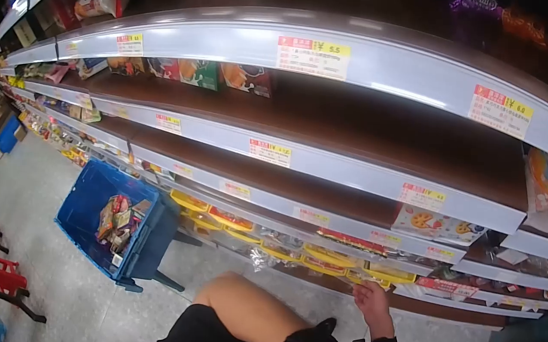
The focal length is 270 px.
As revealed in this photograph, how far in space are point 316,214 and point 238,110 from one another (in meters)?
0.25

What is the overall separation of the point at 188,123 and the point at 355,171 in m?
0.27

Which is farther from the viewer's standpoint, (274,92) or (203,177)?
(203,177)

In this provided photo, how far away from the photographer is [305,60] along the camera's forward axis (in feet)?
0.69

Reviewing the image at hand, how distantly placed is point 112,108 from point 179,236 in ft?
3.94

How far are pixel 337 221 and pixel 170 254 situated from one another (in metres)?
1.47

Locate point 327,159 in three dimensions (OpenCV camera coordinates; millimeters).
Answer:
(70, -15, 342)

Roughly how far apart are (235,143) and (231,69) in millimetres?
123

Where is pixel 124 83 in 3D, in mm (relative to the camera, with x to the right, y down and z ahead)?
(-371, -213, 547)

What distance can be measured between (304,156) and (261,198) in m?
0.22

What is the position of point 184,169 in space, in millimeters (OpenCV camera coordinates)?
(-221, -3, 625)

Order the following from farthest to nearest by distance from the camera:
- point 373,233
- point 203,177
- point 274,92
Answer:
point 203,177 → point 373,233 → point 274,92

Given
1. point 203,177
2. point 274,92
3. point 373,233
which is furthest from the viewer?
point 203,177

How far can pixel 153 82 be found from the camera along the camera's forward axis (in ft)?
1.68

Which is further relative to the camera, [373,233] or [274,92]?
[373,233]

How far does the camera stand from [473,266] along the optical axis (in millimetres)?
434

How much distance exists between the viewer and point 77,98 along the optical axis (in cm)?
56.9

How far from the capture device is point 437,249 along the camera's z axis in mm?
437

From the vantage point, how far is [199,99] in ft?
1.59

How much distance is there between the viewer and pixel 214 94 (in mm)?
463

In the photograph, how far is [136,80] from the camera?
20.79 inches

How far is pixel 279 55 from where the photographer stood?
0.711 feet
